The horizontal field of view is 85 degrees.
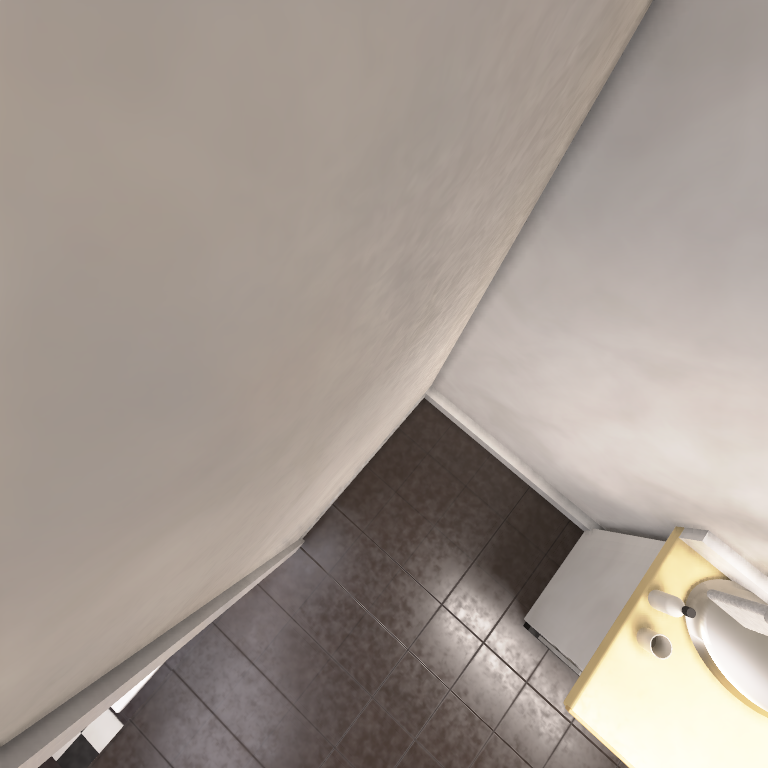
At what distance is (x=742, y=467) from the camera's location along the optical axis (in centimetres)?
113.2

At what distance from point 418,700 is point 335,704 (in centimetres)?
44.7

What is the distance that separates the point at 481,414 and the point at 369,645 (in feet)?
4.667

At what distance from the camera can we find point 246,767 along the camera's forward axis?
215.3 centimetres

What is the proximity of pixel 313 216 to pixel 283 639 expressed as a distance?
260.2 cm

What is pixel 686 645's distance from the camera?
1.551 metres

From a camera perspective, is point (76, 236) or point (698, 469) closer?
point (76, 236)

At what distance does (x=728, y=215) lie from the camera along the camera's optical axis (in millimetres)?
674

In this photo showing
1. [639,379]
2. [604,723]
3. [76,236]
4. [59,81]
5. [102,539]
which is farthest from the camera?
[604,723]

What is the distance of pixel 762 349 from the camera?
81.7cm

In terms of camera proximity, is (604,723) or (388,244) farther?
(604,723)

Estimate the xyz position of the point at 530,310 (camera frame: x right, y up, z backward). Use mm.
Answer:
(439, 220, -1248)

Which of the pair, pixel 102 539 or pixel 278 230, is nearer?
pixel 278 230

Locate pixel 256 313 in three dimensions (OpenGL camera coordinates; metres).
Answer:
(-0.082, 0.046, -0.269)

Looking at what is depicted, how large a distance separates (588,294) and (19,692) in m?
1.179

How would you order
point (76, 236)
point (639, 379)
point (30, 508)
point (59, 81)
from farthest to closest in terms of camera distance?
point (639, 379)
point (30, 508)
point (76, 236)
point (59, 81)

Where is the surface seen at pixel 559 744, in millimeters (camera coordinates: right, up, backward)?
(935, -1920, -2216)

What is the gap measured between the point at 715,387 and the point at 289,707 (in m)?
2.481

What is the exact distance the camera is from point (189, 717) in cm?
219.9

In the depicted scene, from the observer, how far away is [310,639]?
2.304m

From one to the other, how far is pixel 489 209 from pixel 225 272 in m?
0.490

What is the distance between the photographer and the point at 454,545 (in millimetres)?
2444

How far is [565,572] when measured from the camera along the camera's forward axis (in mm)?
2289
